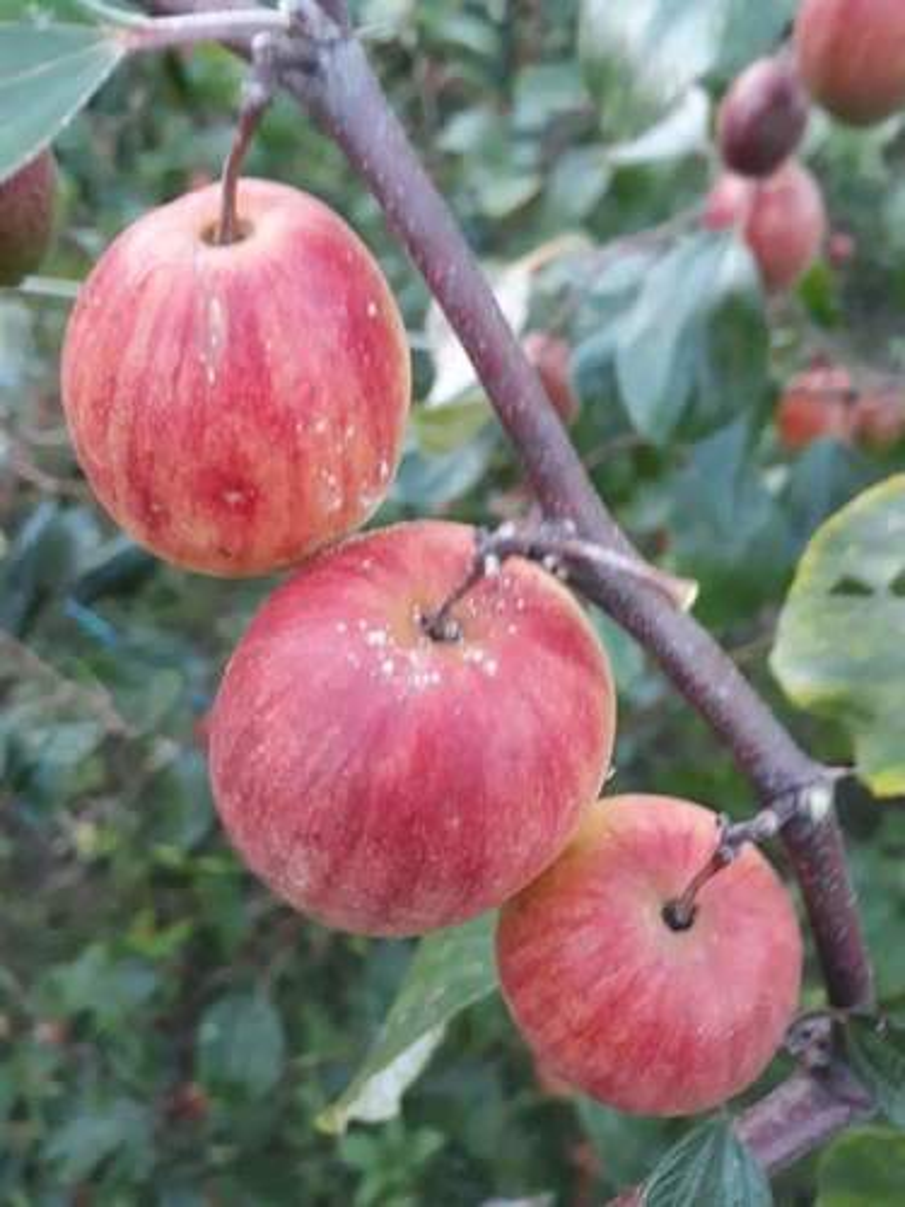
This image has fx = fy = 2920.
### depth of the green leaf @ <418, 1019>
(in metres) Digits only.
0.348

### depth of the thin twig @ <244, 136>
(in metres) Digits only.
0.258

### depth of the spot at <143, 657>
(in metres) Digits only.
0.474

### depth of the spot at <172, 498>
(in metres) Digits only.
0.270

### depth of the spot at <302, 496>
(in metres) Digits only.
0.269

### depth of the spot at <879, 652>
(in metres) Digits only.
0.307

